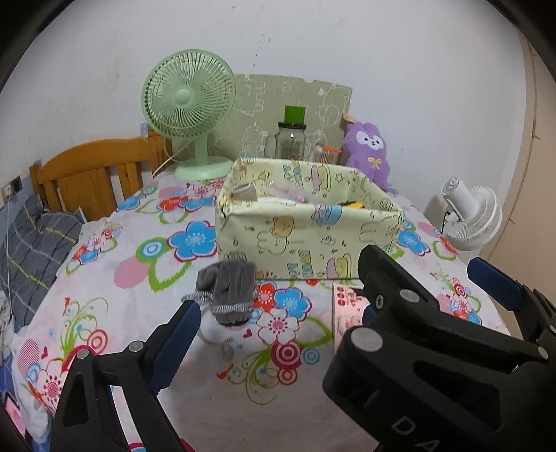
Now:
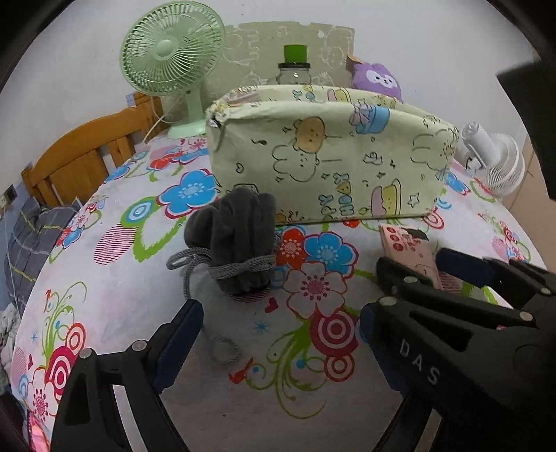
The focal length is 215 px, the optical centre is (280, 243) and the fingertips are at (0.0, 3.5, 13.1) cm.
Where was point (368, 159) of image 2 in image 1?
[324, 241]
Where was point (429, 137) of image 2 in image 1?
[375, 224]
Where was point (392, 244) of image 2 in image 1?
[337, 300]
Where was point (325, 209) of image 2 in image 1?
[292, 272]
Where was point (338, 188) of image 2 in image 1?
[302, 259]
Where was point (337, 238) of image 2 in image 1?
[299, 293]
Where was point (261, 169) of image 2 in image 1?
[249, 245]
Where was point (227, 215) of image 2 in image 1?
[225, 275]
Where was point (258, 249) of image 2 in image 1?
[242, 298]
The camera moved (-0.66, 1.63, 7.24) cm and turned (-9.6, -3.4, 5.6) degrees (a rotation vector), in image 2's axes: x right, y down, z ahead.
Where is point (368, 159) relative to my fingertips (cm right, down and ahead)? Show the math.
In image 1: (324, 241)
Lens distortion: too large to triangulate
Estimated depth ~ 13.1 cm
Right of the camera ~ 6.1 cm
Down from the camera ~ -5.7 cm
Offset = (right, down, depth) - fingertips = (6.1, -5.7, 13.1) - (0.0, 3.5, 13.1) = (6.1, -9.2, 0.0) cm
Would the fingertips close on that exact spot? no
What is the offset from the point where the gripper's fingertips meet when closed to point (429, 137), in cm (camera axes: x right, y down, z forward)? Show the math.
In image 1: (375, 224)
Lens distortion: too large to triangulate
Estimated depth ~ 11.4 cm
Right of the camera ~ 10.9 cm
Down from the camera ~ -7.7 cm
Offset = (right, down, depth) - fingertips = (10.9, -7.7, 11.4) - (0.0, 3.5, 13.1) = (10.9, -11.2, -1.7) cm
Would the fingertips close on that exact spot? no
